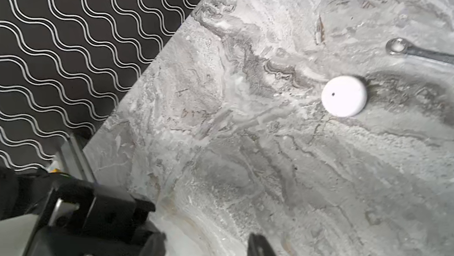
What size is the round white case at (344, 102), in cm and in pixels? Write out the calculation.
Real span ≈ 4.7 cm
Edges: (344, 75), (344, 117)
Span in the image = 117 - 75 = 42 px
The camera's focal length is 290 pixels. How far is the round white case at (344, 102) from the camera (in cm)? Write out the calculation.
Distance = focal length · real span / span in the image = 290 · 4.7 / 42 = 32.5 cm
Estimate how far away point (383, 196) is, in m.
0.290
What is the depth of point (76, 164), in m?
0.586
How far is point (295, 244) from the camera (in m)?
0.311
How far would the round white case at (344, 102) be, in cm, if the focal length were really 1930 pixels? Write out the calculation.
Distance = focal length · real span / span in the image = 1930 · 4.7 / 42 = 216.0 cm
